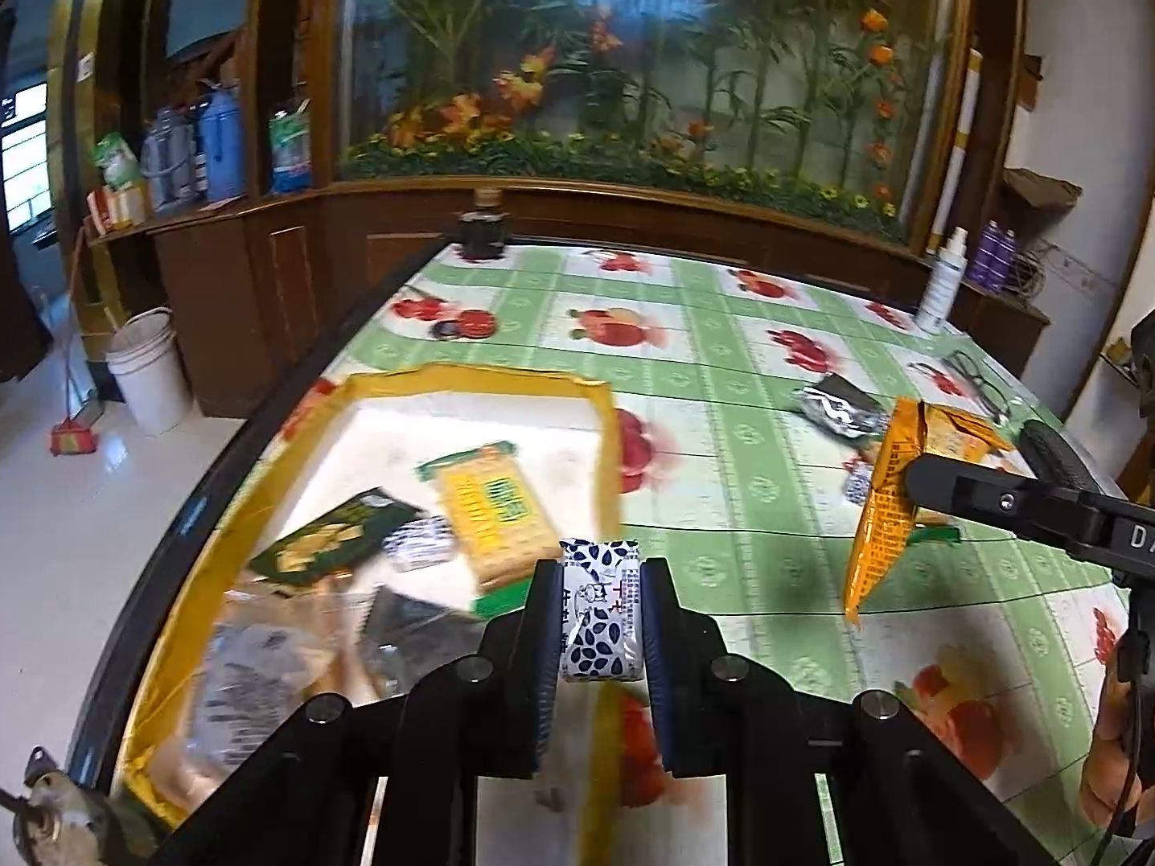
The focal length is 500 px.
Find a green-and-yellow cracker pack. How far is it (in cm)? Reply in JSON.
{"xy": [495, 509], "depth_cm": 25.2}
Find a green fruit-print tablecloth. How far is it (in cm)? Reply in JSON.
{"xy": [751, 498], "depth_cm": 31.1}
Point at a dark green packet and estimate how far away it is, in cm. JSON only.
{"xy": [338, 533], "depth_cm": 22.1}
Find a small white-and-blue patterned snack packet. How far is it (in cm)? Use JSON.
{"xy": [601, 617], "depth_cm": 11.3}
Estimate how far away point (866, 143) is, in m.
1.141
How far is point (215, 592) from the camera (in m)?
0.178
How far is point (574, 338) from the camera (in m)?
0.452
